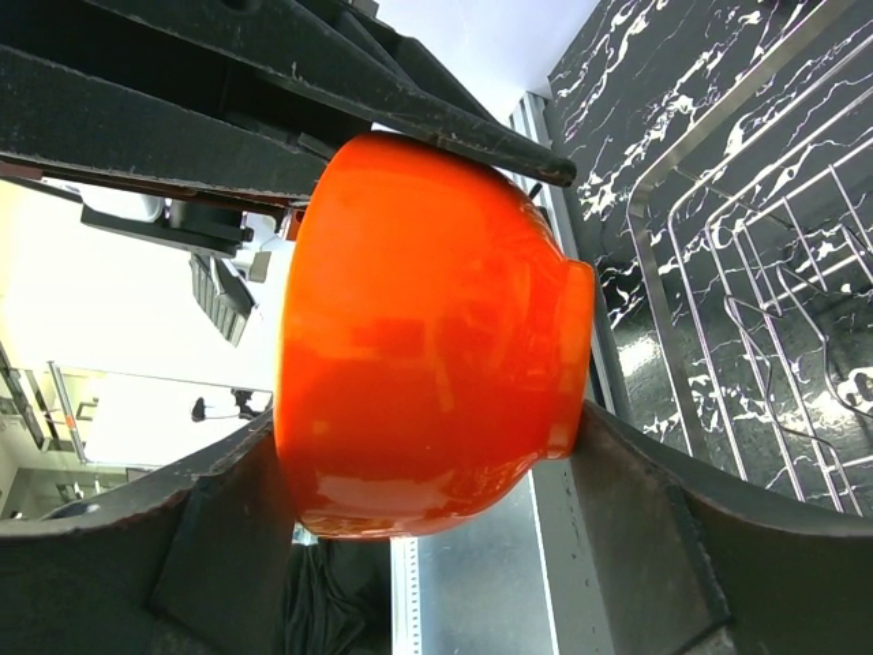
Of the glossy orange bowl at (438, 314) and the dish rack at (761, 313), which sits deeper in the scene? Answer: The dish rack is the farther one.
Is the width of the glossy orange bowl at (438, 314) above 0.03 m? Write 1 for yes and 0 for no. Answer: 1
